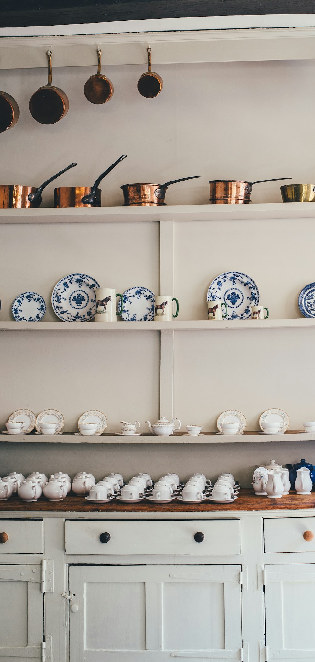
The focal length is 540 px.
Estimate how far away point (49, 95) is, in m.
2.521
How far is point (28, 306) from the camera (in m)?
2.648
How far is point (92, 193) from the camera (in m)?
2.518
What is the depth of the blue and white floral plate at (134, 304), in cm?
260.9
